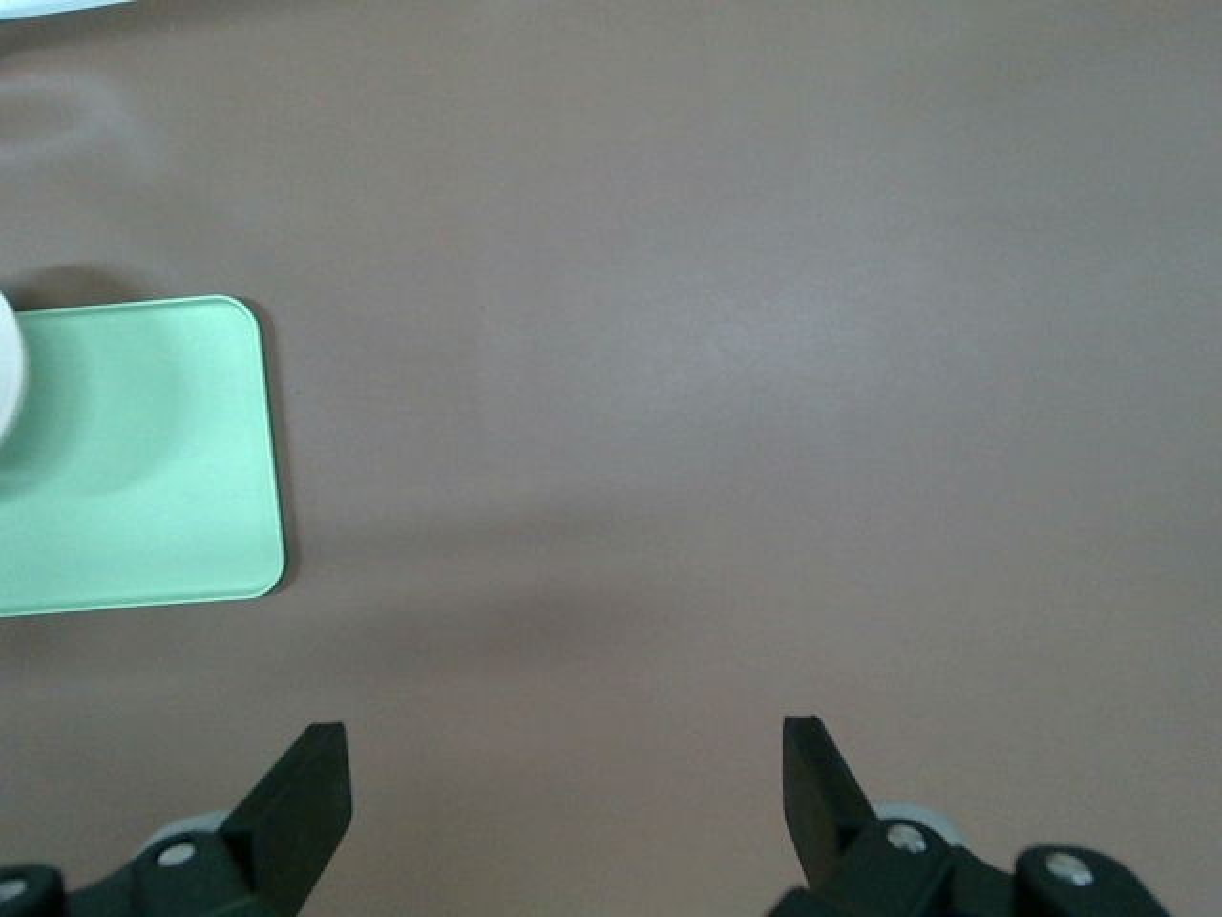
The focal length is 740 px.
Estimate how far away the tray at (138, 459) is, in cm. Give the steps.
Actual span ≈ 26.7 cm
Edges: (119, 304), (144, 605)
Span in the image = √((144 − 119)² + (605 − 304)²) = 302 px
Distance from the camera = focal length × actual span / span in the image = 740 × 26.7 / 302 = 65.4 cm
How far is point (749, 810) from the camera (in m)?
0.66
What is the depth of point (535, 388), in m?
0.64
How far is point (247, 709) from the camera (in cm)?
66.7
